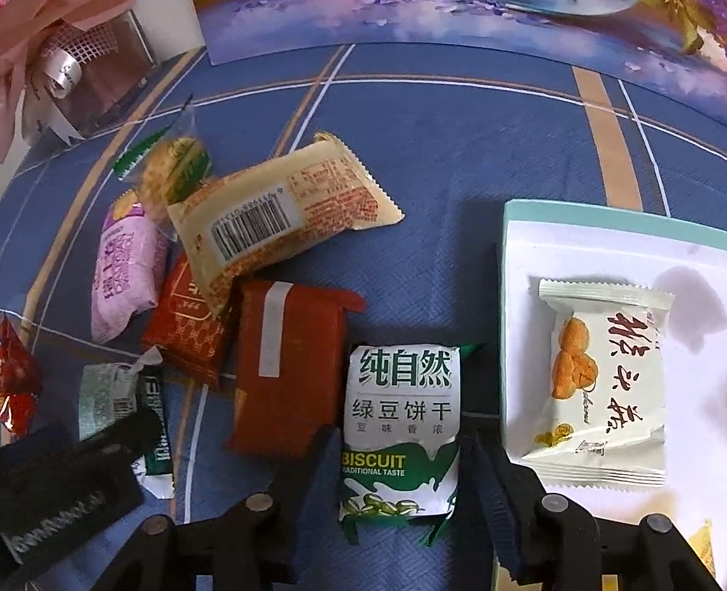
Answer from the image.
1. Report the depth value at the spot at column 95, row 376.
14.7 cm
2. What's the camera depth reading for the spot at column 551, row 307?
13.9 cm
3. The spot at column 511, row 227 — depth?
15.1 cm
4. Can you estimate how far the spot at column 511, row 227 is from the spot at column 649, row 198?
11.3 cm
5. If I'm looking through this camera, how far away is the spot at column 649, row 198?
16.6 cm
6. How far is it from the spot at column 95, row 376 over to the spot at column 435, row 463?
16.9 cm
